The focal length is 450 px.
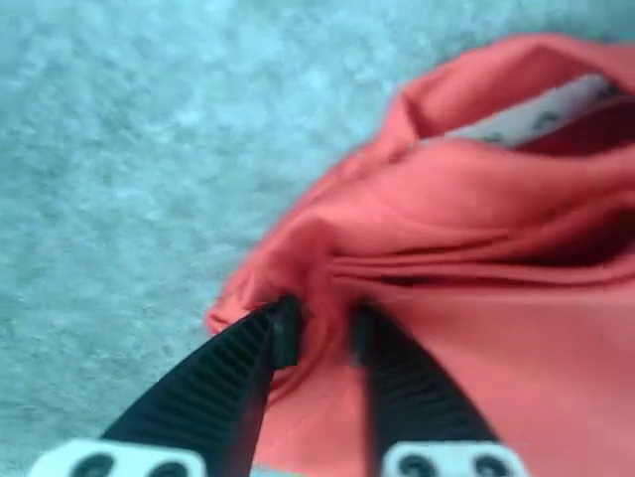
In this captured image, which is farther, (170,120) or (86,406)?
(86,406)

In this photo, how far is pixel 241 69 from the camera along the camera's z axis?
92mm

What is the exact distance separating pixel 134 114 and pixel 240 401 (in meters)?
0.07

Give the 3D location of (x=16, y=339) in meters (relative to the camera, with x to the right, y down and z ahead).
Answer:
(-0.100, 0.032, 0.143)

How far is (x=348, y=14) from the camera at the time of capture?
0.09 metres

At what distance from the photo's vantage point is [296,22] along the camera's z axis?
0.284 ft

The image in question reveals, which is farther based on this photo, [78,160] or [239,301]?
[239,301]

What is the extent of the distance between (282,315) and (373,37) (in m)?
0.07

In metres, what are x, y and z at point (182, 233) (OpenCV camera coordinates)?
(-0.038, -0.002, 0.117)

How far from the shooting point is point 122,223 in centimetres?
11.6

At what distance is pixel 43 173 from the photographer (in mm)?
108

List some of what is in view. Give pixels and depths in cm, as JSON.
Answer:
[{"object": "red shirt", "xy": [495, 249], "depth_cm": 10.5}]

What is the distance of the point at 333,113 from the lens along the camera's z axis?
0.10m

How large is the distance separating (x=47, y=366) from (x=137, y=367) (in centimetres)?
3.1

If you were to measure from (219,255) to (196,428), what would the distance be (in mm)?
49

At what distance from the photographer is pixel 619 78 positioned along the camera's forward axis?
8.2cm

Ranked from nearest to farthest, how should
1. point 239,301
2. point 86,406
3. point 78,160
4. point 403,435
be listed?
point 403,435, point 78,160, point 239,301, point 86,406

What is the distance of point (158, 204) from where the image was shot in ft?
0.37
